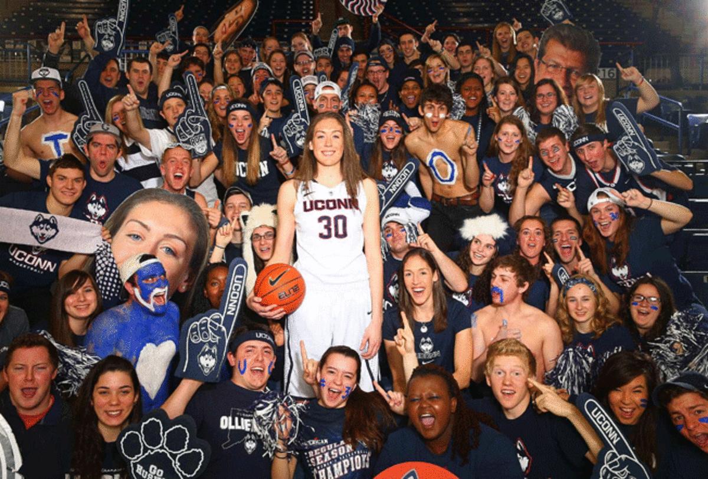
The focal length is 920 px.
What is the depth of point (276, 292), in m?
4.43
